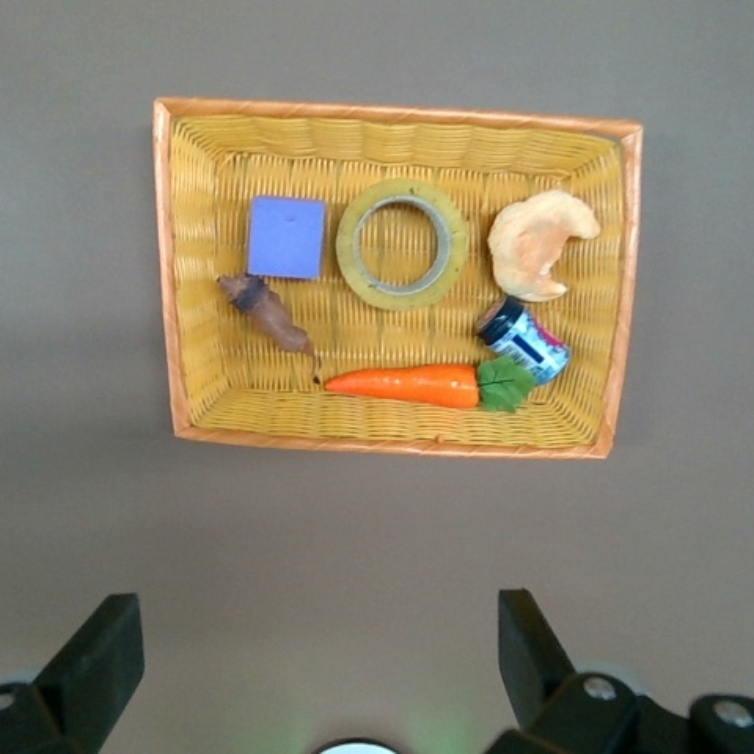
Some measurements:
1. Where does the tape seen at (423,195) sit, left or right, with respect to the gripper?
[1] left
[2] right
[2] right
2. In gripper-forward terms, how far away is the tape from the tips?
[1] 240 mm
[2] 160 mm
[3] 360 mm
[3] 360 mm
3. What is the separation between the fingertips and the yellow wicker basket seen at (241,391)?
[1] 234 mm
[2] 434 mm
[2] 434 mm
4. How far should the fingers shift up or down, in the wrist frame, to be in line with the tape?
[1] 171 mm down
[2] 171 mm up
[2] 171 mm up
